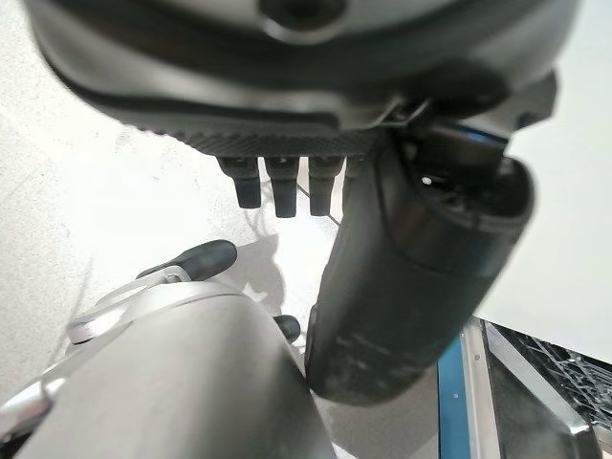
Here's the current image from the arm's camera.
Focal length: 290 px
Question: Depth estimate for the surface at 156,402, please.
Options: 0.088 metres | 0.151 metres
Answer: 0.088 metres

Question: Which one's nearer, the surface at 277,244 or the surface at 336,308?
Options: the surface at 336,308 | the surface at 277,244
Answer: the surface at 336,308

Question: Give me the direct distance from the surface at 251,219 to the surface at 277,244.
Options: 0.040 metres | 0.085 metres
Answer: 0.085 metres

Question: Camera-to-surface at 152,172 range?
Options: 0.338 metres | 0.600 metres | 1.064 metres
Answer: 0.600 metres

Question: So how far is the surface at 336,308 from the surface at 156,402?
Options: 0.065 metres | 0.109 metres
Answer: 0.065 metres

